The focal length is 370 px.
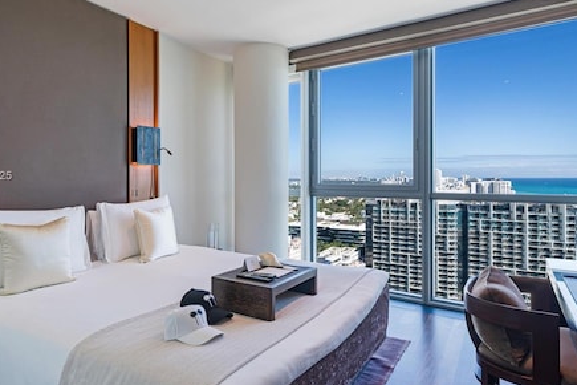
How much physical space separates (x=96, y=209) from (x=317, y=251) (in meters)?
2.54

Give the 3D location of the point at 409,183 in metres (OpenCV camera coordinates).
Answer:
(1.24, -0.10, 3.96)

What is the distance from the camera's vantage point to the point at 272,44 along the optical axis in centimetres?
399

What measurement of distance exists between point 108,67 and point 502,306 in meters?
3.36

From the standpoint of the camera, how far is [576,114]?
324 cm

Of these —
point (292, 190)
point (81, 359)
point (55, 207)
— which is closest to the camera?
point (81, 359)

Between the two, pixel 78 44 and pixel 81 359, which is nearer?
pixel 81 359

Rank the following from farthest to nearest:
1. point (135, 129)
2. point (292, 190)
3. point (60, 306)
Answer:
point (292, 190)
point (135, 129)
point (60, 306)

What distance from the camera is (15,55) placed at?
8.39 feet

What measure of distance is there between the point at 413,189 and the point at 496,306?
2.36m

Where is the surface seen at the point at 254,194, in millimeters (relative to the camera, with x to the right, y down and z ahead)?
(-382, 14, 4032)

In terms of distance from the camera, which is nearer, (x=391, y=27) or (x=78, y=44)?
(x=78, y=44)

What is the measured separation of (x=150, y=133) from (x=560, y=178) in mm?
3671

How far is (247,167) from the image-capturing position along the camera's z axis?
13.2ft

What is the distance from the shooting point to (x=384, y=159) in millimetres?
4085

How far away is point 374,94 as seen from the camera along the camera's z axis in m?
4.13

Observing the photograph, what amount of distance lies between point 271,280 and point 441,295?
2609mm

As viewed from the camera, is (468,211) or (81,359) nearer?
(81,359)

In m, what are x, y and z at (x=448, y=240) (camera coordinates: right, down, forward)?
(1.58, 0.47, 3.85)

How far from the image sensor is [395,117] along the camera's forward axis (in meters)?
4.00

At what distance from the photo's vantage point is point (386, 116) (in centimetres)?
406

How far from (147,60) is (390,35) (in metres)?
2.40

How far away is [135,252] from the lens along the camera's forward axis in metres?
3.04
